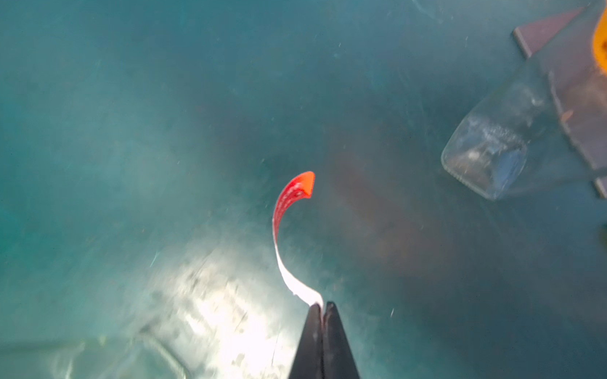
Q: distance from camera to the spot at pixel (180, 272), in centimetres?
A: About 19.3 cm.
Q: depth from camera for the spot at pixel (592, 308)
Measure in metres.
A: About 0.158 m.
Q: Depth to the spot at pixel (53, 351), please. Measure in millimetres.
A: About 193 mm.
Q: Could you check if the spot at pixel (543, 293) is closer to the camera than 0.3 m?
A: Yes.
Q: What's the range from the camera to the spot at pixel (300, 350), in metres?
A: About 0.072 m.
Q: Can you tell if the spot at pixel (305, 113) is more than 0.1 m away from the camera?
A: Yes.
